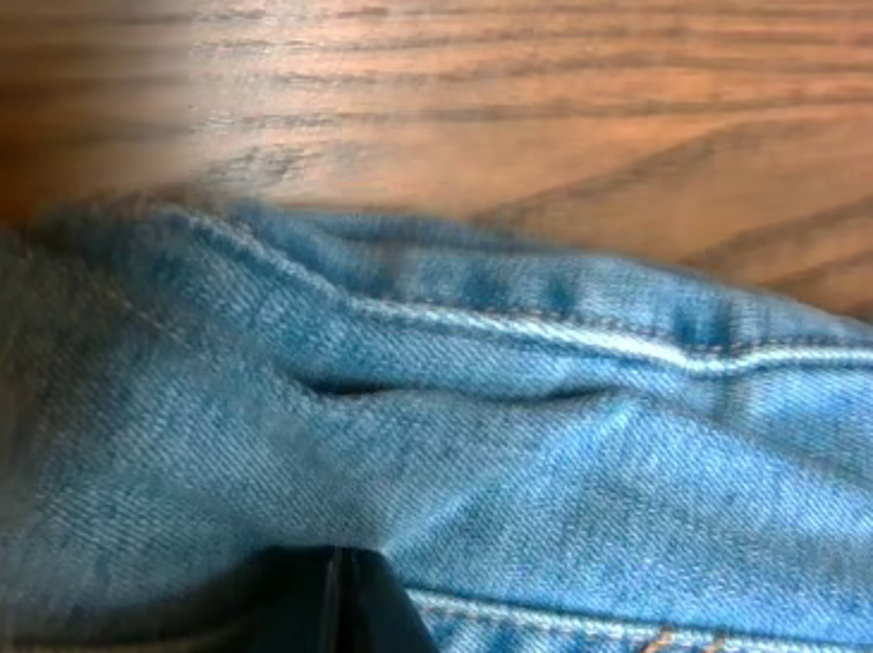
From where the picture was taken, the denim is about 5 inches away.
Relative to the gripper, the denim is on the right.
